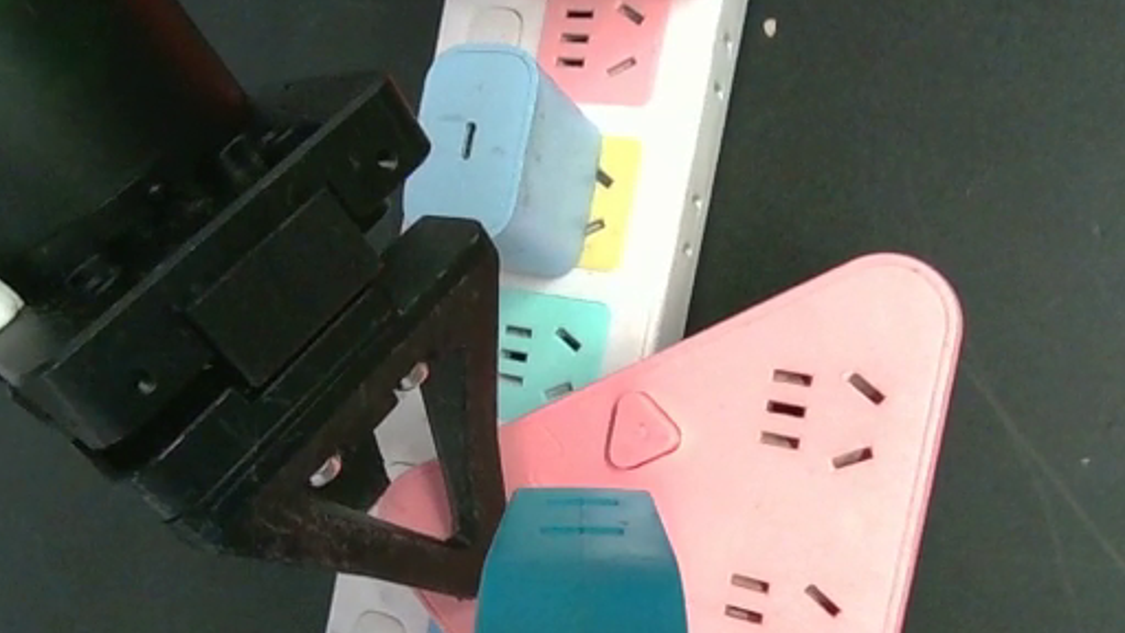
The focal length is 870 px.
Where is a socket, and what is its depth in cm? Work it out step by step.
Position in the image: (603, 40)
Opposite edges: (539, 49), (660, 49)
Apparent size = 660 - 539 = 121 px
Real size: about 3.2 cm
Distance from the camera = focal length * real size / apparent size = 870 * 3.2 / 121 = 23.0 cm
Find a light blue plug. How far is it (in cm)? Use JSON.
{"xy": [515, 150], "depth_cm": 18.1}
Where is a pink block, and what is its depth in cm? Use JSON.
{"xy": [783, 434], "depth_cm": 17.1}
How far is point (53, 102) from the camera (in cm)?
11.2
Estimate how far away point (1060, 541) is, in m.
0.205
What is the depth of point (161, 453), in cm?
11.5
